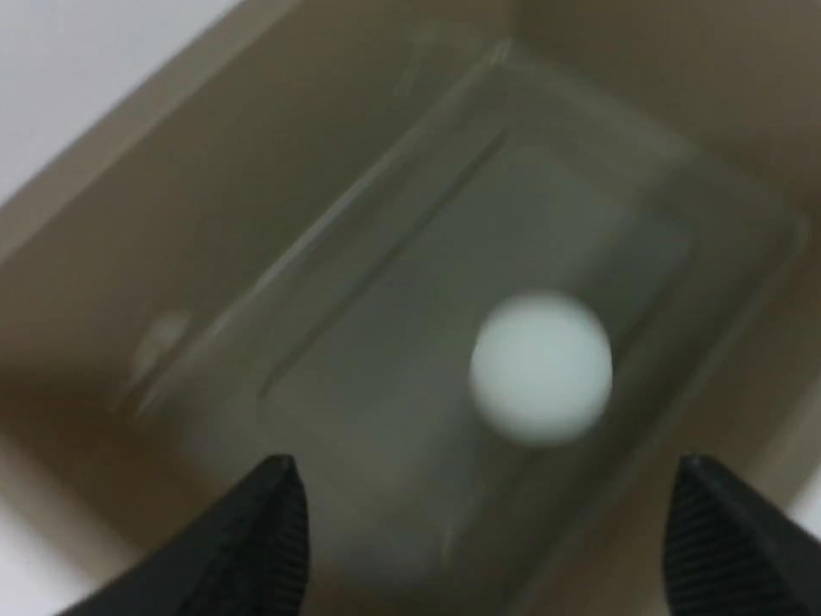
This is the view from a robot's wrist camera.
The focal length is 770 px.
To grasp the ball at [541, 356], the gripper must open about 5.8 centimetres.
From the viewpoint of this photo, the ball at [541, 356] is 30.8 centimetres away.
